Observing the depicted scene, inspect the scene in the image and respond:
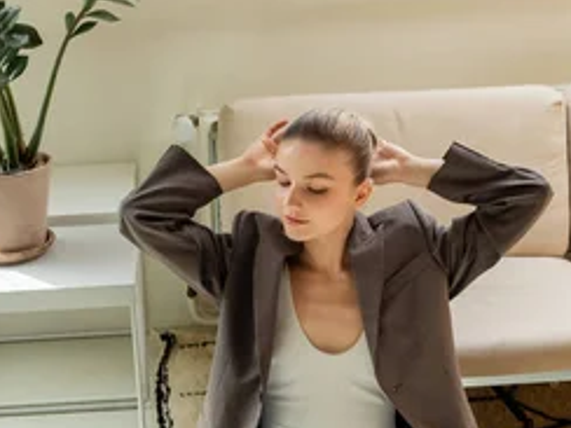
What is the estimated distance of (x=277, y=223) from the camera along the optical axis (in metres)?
1.95

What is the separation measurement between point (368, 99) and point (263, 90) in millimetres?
342

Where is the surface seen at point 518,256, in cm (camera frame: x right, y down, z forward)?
(55, 10, 267)

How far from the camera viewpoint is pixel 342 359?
193 centimetres

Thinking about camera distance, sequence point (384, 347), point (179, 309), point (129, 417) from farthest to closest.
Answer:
point (179, 309)
point (129, 417)
point (384, 347)

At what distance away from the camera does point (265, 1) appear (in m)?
2.76

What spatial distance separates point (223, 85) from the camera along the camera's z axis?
9.35 feet

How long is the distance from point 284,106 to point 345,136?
800 mm

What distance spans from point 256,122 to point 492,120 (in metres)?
0.56

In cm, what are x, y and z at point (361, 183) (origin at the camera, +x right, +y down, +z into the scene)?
(12, -5, 184)

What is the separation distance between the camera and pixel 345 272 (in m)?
1.94

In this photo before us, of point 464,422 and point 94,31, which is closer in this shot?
point 464,422

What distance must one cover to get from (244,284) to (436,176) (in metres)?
0.39

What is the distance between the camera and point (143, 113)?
285 cm

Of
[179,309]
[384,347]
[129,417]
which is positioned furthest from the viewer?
[179,309]

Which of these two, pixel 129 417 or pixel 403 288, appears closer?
pixel 403 288

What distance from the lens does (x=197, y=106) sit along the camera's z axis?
2.86 m

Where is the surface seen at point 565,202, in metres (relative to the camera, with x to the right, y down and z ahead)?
(0.66, -0.02, 2.69)

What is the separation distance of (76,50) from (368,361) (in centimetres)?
127

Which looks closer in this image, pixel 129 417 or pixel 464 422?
pixel 464 422

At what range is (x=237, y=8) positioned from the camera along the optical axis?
2766mm

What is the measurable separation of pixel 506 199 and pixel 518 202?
0.07 ft

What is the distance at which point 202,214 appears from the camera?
2870 millimetres
